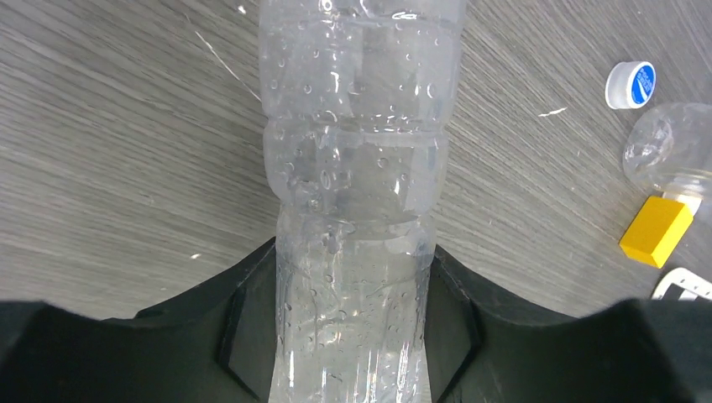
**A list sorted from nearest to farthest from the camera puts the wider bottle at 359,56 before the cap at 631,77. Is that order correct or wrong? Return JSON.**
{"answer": "correct"}

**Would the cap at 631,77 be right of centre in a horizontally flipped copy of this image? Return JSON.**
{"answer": "no"}

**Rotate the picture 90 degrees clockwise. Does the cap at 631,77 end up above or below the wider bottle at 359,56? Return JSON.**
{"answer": "below"}

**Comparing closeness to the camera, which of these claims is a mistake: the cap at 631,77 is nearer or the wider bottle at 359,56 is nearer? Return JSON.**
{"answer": "the cap is nearer"}

